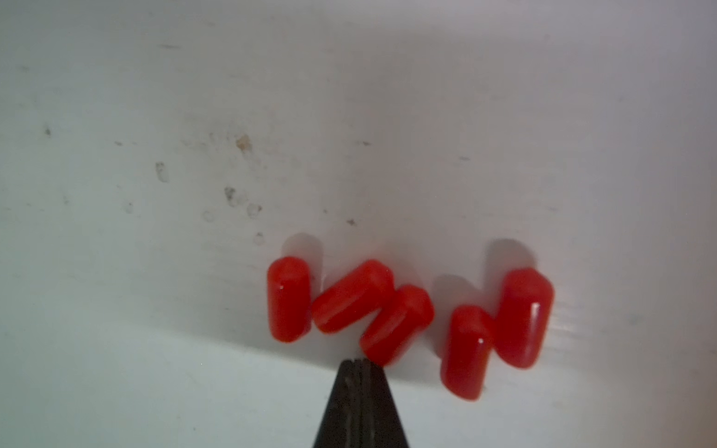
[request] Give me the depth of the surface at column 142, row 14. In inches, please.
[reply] 3.0 inches
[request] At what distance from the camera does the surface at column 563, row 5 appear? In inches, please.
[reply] 2.4 inches
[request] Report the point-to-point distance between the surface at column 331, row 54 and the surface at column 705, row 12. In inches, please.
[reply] 3.0 inches
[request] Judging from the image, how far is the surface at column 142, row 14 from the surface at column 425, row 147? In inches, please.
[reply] 3.1 inches
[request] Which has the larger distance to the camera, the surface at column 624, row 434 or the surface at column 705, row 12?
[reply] the surface at column 624, row 434
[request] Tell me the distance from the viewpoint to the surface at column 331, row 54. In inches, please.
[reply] 2.8 inches
